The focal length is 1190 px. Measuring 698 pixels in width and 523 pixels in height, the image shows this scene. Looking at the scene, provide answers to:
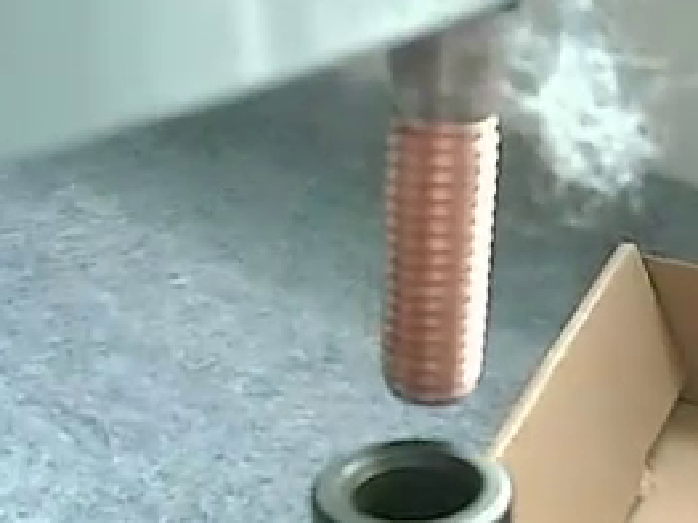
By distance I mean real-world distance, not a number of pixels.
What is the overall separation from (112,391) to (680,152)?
0.286 m

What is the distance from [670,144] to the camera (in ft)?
1.791

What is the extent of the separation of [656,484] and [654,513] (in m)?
0.014

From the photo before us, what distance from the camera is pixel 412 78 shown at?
104 mm

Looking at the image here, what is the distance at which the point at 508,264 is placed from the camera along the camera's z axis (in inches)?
18.81

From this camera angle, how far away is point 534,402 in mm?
292

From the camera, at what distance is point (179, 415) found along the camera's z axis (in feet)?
1.265

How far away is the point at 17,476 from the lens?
1.174 feet

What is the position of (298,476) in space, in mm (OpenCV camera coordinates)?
(-15, 64, 355)

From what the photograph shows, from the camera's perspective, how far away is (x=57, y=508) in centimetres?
34.4

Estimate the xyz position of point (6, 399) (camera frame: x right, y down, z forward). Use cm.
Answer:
(-10.9, 4.5, 39.5)

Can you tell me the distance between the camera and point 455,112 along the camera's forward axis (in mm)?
104

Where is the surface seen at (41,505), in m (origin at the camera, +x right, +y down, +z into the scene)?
(-0.086, 0.069, 0.346)

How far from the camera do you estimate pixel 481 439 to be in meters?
0.371

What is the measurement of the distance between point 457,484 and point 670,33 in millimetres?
456
